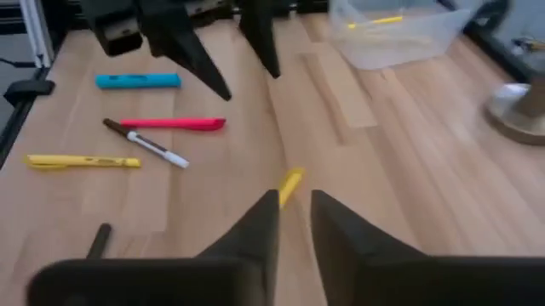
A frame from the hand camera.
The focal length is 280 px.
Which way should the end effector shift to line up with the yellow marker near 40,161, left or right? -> left
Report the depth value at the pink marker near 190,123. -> around 352 millimetres
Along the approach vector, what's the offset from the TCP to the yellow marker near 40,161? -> around 193 millimetres
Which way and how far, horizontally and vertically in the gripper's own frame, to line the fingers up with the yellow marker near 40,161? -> left 273 millimetres, then down 62 millimetres
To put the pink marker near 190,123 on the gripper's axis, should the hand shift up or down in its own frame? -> down
